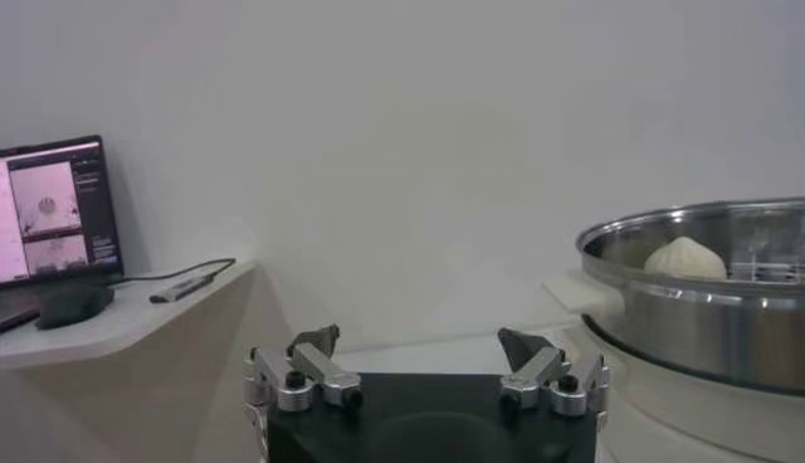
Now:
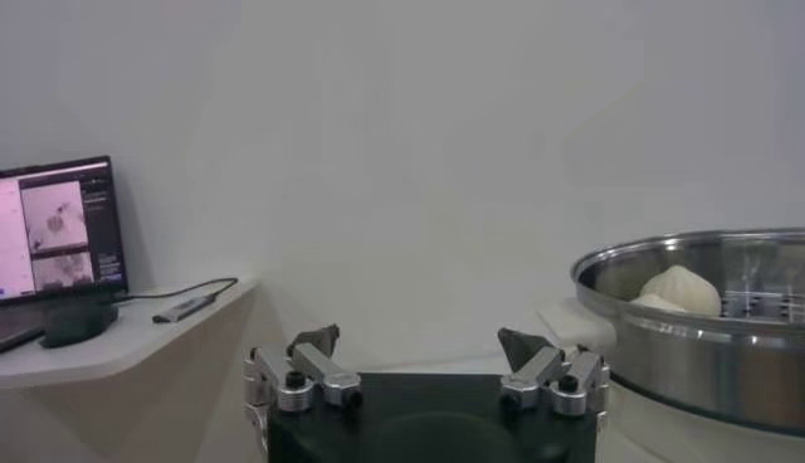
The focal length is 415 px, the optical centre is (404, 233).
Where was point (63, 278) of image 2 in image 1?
[57, 261]
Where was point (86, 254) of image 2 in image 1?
[79, 237]
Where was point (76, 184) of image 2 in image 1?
[66, 165]
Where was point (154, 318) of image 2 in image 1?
[151, 299]
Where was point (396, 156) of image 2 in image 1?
[394, 132]
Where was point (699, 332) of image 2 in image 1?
[709, 296]
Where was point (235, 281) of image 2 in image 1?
[233, 261]
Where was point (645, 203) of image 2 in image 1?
[647, 177]
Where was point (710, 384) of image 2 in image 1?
[719, 348]
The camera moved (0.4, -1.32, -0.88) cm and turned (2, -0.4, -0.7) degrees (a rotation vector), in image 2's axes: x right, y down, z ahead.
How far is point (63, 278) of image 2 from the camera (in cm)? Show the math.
Same point in image 1: (57, 261)
Lens distortion: small
Corrected for the turn = (57, 261) rotated by (-2, 0.4, 0.7) degrees = (61, 271)
Shift in y = 271 - 278 = -7 px, too small to triangulate
Depth by eye ≈ 75.3 cm
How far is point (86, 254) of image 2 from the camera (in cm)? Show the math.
Same point in image 1: (79, 237)
Lens distortion: small
Corrected for the turn = (79, 237) rotated by (-2, 0.4, 0.7) degrees = (83, 248)
Shift in y = 248 - 254 = -6 px, too small to triangulate
Depth by eye ≈ 75.1 cm
